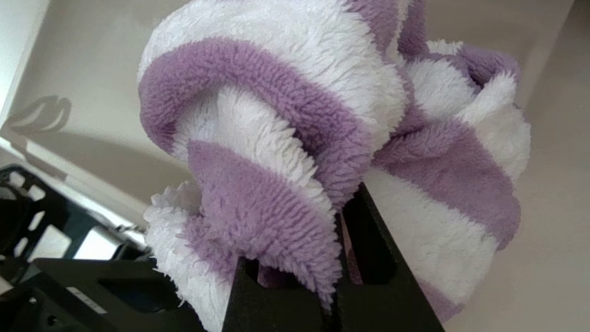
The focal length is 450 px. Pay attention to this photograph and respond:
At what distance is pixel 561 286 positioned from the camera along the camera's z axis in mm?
415

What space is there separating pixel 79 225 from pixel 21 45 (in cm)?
32.9

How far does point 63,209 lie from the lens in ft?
1.828

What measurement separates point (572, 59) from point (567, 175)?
0.108m

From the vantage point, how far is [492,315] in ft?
1.405

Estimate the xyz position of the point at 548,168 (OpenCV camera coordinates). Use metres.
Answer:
(0.243, 0.003, 0.429)

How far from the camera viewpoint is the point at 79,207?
1.820 ft

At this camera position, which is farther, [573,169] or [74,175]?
[74,175]

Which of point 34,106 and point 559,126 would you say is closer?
point 559,126

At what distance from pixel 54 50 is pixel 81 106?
0.285ft

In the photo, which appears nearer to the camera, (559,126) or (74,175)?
(559,126)

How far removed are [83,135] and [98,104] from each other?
5.1cm

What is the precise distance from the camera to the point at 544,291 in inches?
16.51

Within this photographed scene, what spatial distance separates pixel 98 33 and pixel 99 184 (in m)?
0.233

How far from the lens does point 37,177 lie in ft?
1.899

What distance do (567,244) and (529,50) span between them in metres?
0.183

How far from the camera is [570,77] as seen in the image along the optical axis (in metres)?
0.410

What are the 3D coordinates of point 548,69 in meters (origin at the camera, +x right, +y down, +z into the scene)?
(0.234, -0.089, 0.412)

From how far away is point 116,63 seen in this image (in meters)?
0.653

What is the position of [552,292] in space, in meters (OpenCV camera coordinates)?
(0.240, 0.119, 0.417)

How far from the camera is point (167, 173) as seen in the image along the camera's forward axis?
2.054ft
